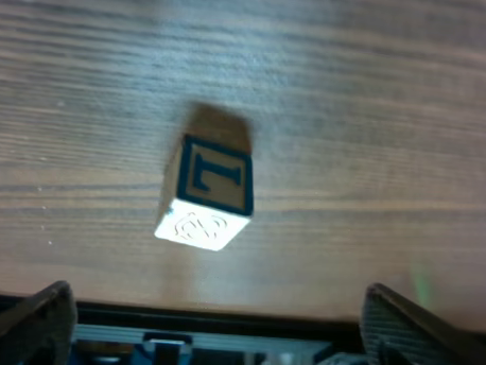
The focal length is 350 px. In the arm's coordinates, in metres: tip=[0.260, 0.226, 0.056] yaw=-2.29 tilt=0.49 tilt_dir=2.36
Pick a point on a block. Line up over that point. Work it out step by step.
Block: at (206, 201)
Spot straight below the gripper: (220, 182)
Offset right in the image ~ -0.004 m
Offset up in the image ~ -0.003 m
Image right, in the arm's axes = (cos(yaw), sin(yaw)) = (cos(-2.29), sin(-2.29)) = (-0.659, -0.752)
Image up, in the arm's axes = (-sin(yaw), cos(yaw)) = (0.752, -0.659)
Move = offset right * image right + offset up * image up = -0.004 * (-0.659, -0.752) + (-0.003) * (0.752, -0.659) = (0.000, 0.005) m
Target = tip + move = (0.260, 0.226) + (0.000, 0.005) = (0.260, 0.231) m
Distance to move = sqrt(0.000**2 + 0.005**2) = 0.005 m
Lined up already (within 0.02 m)? 0.005 < 0.02, so yes
